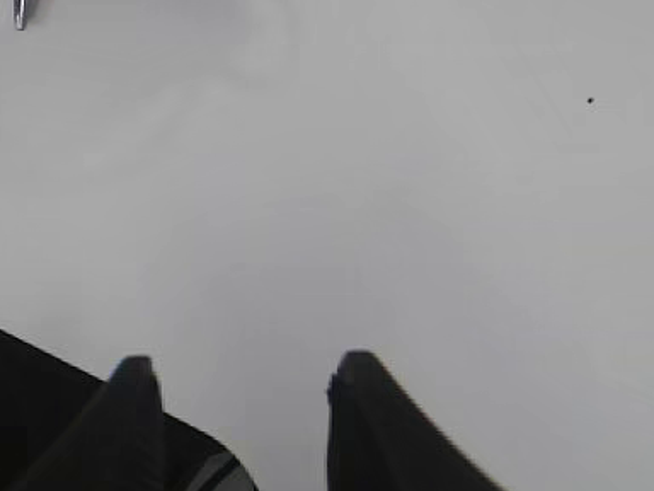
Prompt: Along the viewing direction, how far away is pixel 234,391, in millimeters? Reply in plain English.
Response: From where the picture was taken, pixel 234,391 is about 364 mm away.

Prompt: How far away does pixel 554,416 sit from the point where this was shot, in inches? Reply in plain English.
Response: From the viewpoint of this photo, pixel 554,416 is 14.2 in away.

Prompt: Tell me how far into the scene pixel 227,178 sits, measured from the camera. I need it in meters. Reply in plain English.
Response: The camera sees pixel 227,178 at a depth of 0.361 m.

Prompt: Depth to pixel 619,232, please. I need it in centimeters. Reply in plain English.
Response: From where the picture was taken, pixel 619,232 is about 35.8 cm away.

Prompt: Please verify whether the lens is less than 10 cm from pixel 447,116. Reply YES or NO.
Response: NO.

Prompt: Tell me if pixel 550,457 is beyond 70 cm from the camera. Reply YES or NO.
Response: NO.

